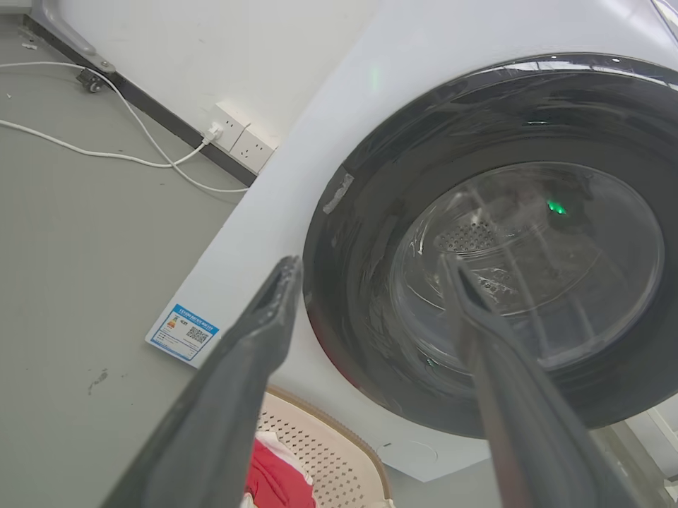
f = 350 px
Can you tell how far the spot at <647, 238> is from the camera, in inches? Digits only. 12.8
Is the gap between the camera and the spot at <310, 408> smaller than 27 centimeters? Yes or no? no
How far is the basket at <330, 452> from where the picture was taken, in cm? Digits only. 55.1
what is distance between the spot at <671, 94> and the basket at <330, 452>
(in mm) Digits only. 606
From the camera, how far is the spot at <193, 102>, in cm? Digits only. 98.9
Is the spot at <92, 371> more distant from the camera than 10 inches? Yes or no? yes
